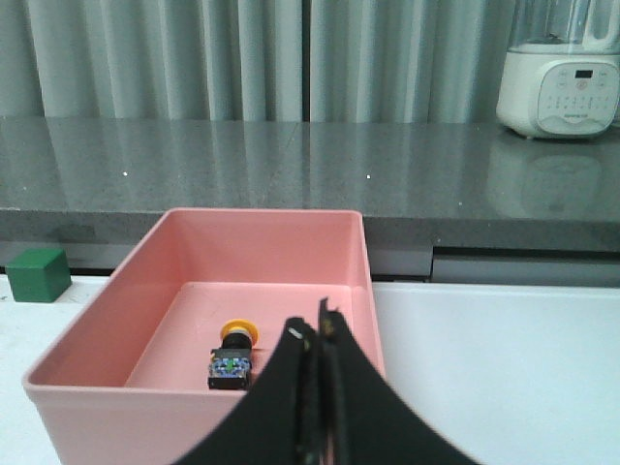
The distance between the lens and the spot at (349, 21) is 111.9 cm.
The distance between the lens and the spot at (80, 379) is 37.9 cm.
The distance between the lens and the spot at (81, 272) is 65.3 cm.
The distance between the lens and the spot at (421, 95) is 116.2 cm.
